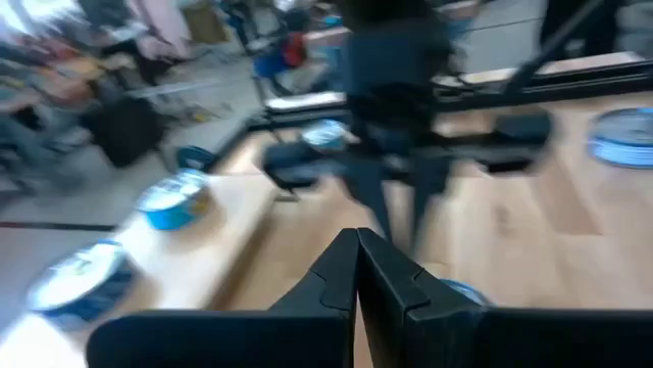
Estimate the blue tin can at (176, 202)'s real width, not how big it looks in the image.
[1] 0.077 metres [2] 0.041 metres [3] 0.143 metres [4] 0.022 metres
[1]

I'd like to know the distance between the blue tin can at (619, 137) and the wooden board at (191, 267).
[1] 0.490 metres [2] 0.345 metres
[1]

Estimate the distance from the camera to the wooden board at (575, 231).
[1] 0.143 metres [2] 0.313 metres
[2]

